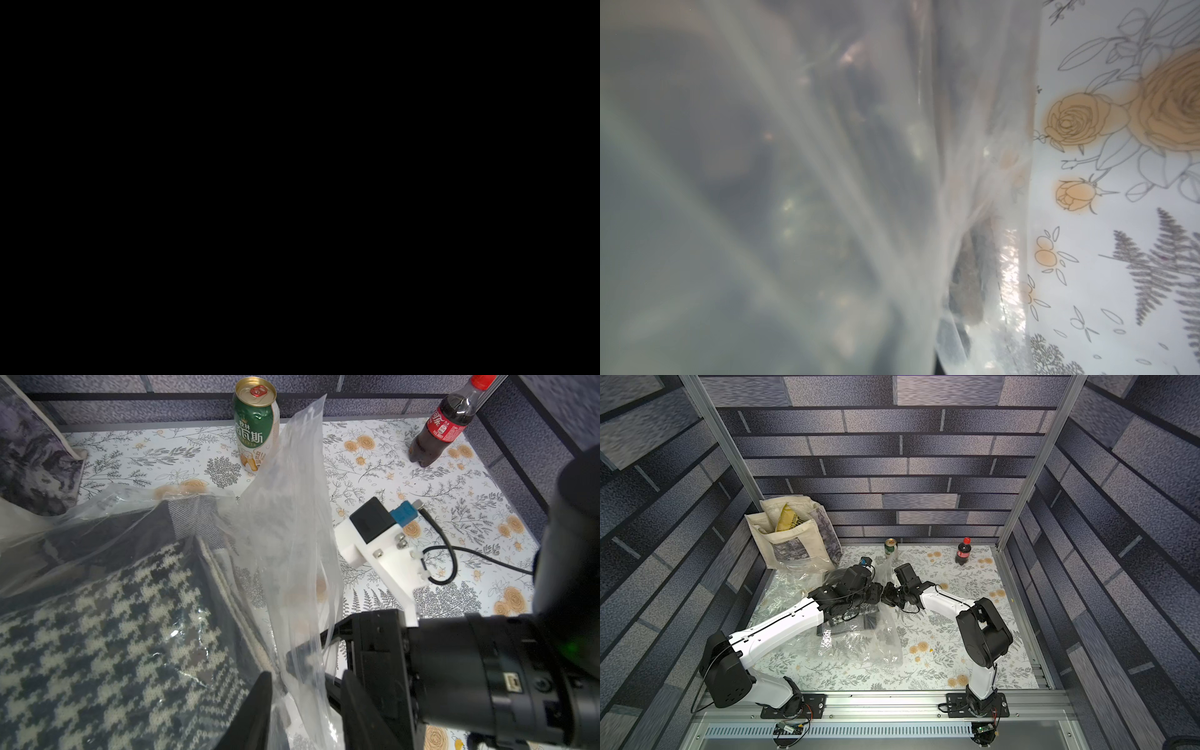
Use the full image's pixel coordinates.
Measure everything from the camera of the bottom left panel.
the depth at the houndstooth scarf at (113, 634)? In cm, please. -> Approx. 17.2 cm
Does the end effector need a leftward or rightward shift to align with the houndstooth scarf at (113, 634)? -> Left
